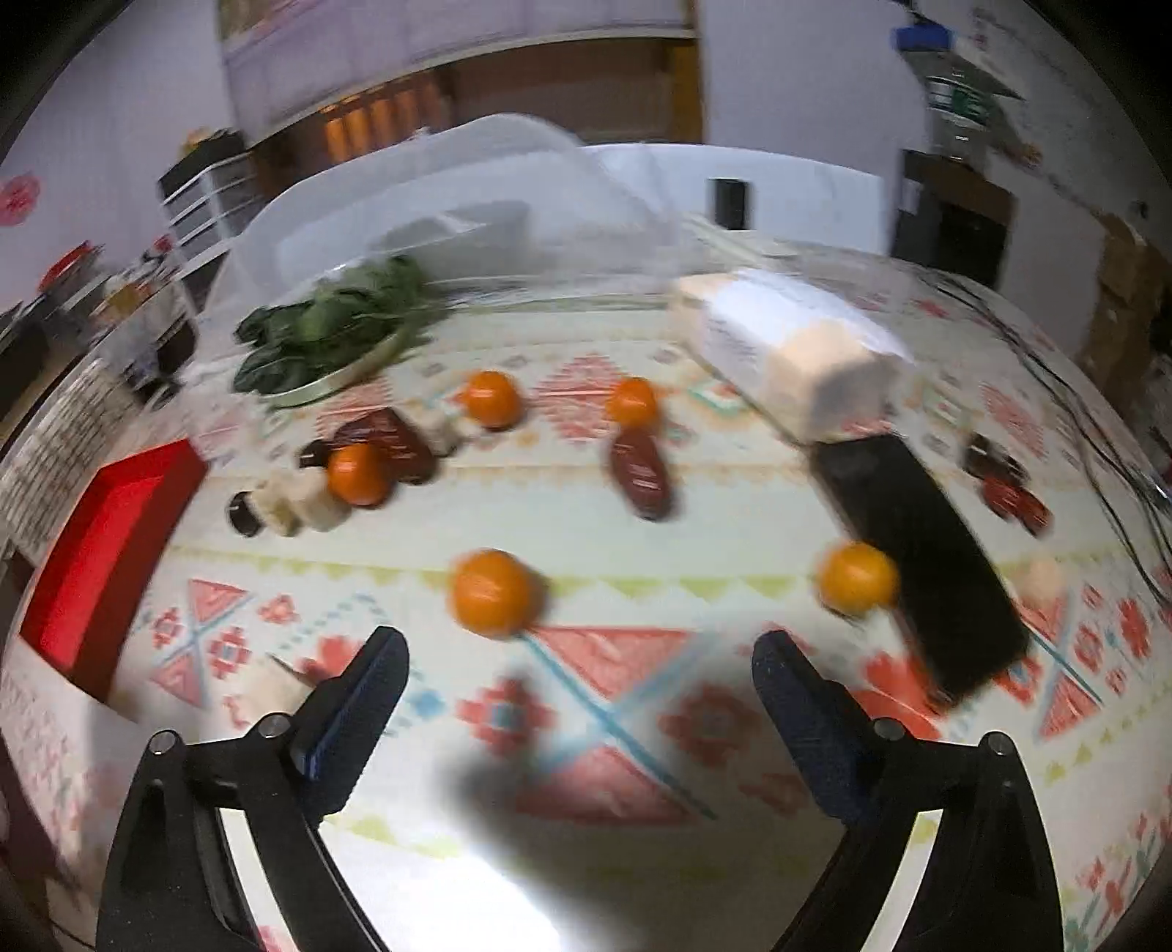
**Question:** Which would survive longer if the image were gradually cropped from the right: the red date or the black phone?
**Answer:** the red date

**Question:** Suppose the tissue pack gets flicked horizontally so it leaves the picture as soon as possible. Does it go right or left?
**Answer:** right

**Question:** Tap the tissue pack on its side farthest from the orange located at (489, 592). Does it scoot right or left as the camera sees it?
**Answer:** left

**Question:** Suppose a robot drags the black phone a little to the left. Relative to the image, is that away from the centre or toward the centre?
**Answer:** toward the centre

